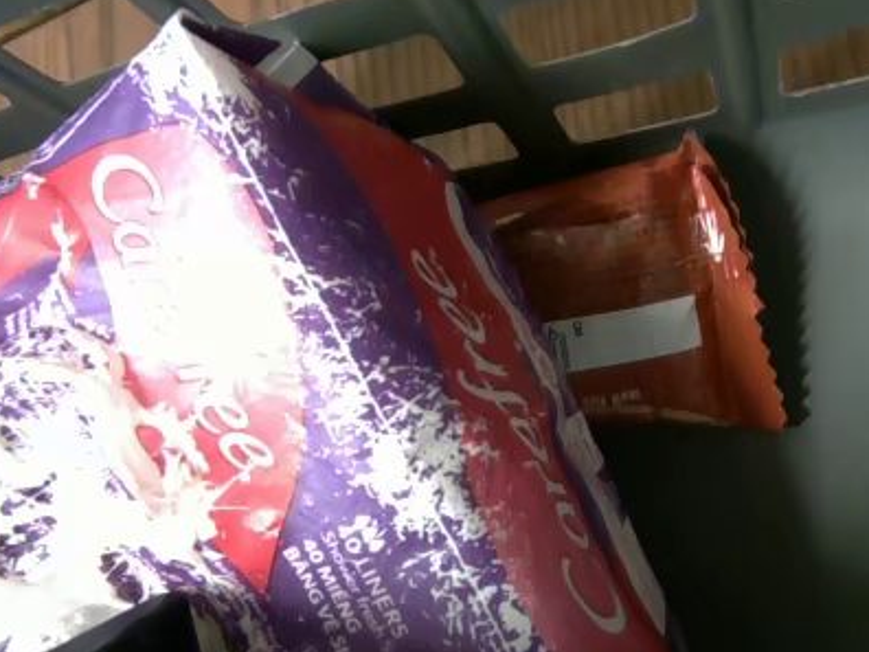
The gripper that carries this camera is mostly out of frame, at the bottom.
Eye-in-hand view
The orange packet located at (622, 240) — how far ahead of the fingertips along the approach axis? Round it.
2 inches
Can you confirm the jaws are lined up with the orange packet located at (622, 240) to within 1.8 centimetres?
nope
